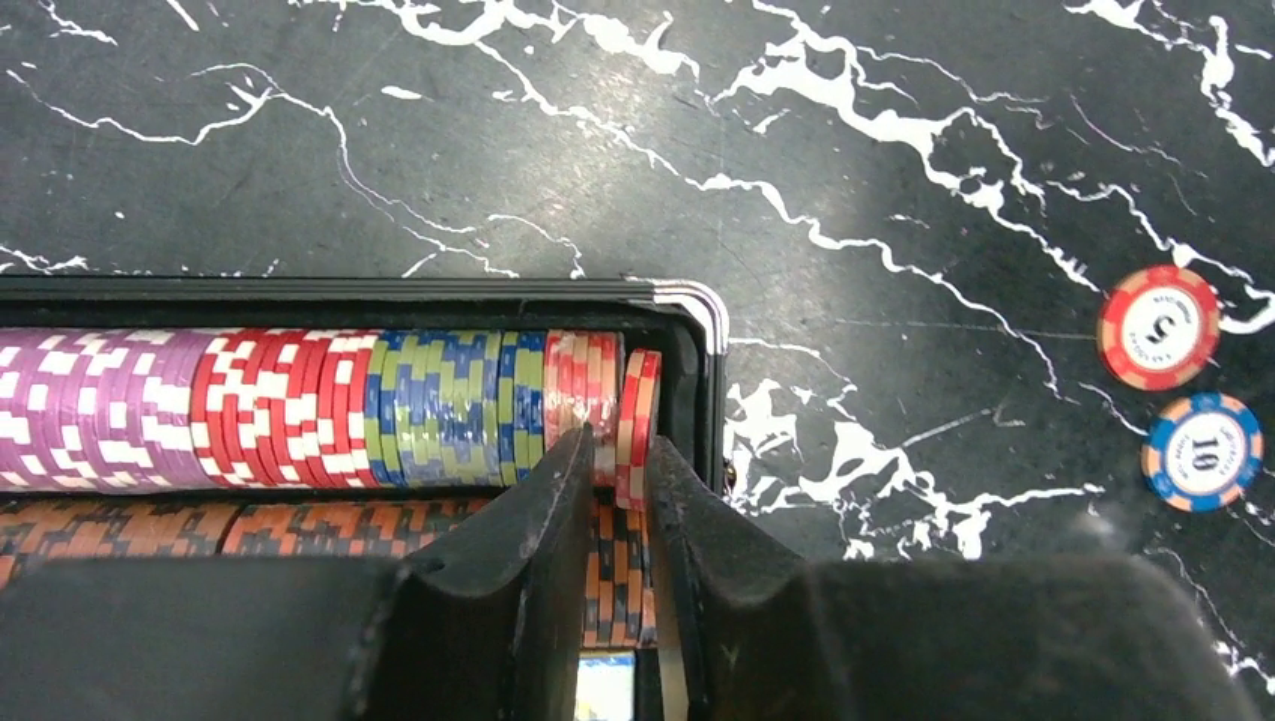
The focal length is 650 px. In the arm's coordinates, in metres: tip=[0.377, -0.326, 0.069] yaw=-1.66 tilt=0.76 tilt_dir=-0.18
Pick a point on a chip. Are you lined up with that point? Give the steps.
Chip: pixel (1161, 314)
Where the gripper would land if lowered straight down: (615, 442)
Offset right in the picture ≈ 0.177 m
Offset up in the picture ≈ 0.027 m
Picture right, in the arm's axes = (cos(yaw), sin(yaw)) = (cos(-1.66), sin(-1.66)) = (-0.089, -0.996)
Picture up, in the arm's axes = (-sin(yaw), cos(yaw)) = (0.996, -0.089)
Move = offset right * picture right + offset up * picture up = 0.177 * (-0.089, -0.996) + 0.027 * (0.996, -0.089) = (0.011, -0.179) m
Target = tip + move = (0.377, -0.326) + (0.011, -0.179) = (0.388, -0.505) m
Distance to move = sqrt(0.011^2 + (-0.179)^2) = 0.179 m
Lined up (within 0.02 m)? 0.179 >= 0.02, so no
